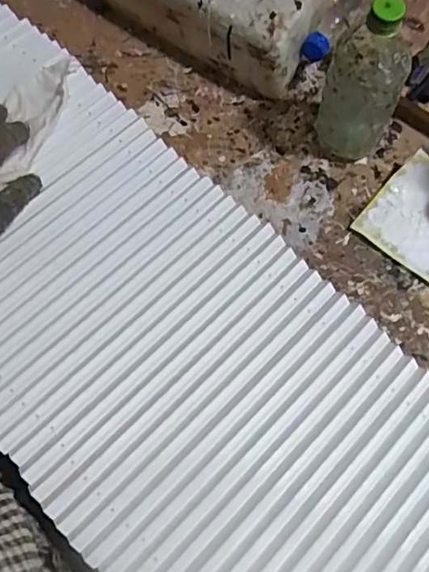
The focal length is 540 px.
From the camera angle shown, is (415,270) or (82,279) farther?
(415,270)

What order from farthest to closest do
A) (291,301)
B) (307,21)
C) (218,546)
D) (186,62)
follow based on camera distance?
(186,62), (307,21), (291,301), (218,546)

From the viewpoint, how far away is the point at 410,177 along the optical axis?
0.600 meters

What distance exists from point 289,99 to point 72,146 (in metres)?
0.272

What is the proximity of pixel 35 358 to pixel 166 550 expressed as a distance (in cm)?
18.3

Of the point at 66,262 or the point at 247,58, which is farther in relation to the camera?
the point at 247,58

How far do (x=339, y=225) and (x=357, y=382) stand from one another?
0.211 meters

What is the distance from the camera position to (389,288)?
1.903 ft

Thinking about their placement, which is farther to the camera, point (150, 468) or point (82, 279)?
point (82, 279)

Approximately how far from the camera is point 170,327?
0.467 metres

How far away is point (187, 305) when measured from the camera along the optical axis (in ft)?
1.554

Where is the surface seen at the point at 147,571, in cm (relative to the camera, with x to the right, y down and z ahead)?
(-4.8, 20.7, 39.8)

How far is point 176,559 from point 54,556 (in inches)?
3.72

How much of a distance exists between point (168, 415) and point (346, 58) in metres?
0.353

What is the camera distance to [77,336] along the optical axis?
0.462m

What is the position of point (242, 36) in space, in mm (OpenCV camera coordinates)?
(29, -261, 566)

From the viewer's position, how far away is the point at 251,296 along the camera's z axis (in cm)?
47.6

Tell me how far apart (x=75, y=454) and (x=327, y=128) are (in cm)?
41.1

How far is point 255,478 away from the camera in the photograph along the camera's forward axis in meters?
0.424

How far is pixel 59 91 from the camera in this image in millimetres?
512

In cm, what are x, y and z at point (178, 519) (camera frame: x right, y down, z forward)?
(-2.7, 17.6, 41.3)

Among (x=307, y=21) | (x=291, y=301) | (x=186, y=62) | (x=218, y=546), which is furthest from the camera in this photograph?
(x=186, y=62)

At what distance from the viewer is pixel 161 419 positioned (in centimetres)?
44.0
